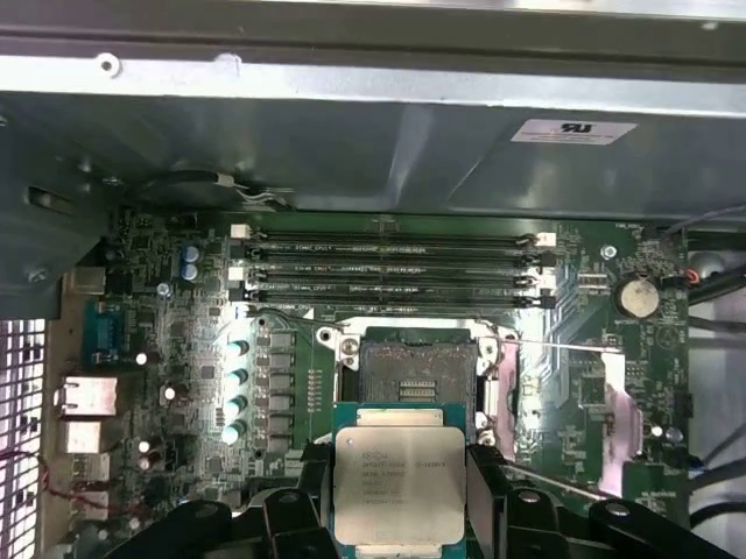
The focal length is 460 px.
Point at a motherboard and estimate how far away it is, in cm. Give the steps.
Location: (234, 325)
Endpoints: (79, 373), (686, 382)
Apparent span = √((686 - 79)² + (382 - 373)²) = 607 px
Actual span ≈ 30.1 cm
Distance = focal length · actual span / apparent span = 460 · 30.1 / 607 = 22.8 cm
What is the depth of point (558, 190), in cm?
19.3
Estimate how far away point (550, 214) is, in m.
0.237
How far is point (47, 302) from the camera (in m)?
0.194
